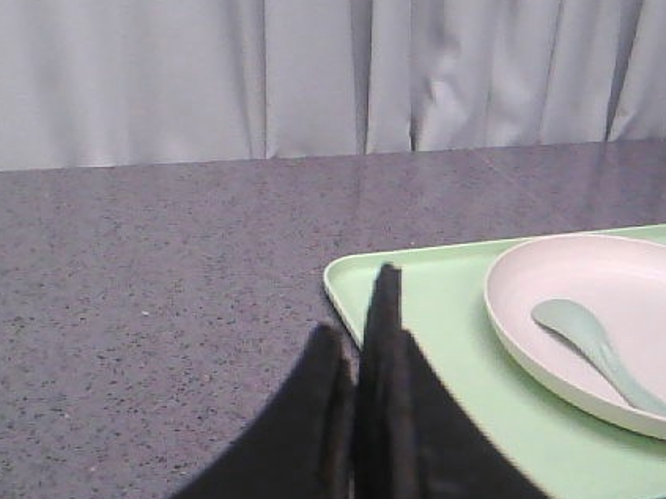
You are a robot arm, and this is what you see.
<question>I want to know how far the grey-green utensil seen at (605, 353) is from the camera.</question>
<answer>488 mm</answer>
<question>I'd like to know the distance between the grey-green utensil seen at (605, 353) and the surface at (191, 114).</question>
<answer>442 mm</answer>
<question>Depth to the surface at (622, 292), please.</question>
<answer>575 mm</answer>
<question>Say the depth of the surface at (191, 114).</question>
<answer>738 mm</answer>
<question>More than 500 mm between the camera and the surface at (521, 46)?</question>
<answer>Yes</answer>
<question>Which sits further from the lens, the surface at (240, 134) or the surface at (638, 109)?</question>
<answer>The surface at (638, 109)</answer>
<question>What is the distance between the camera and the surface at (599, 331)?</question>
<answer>502 mm</answer>
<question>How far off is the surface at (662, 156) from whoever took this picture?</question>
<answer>873 mm</answer>
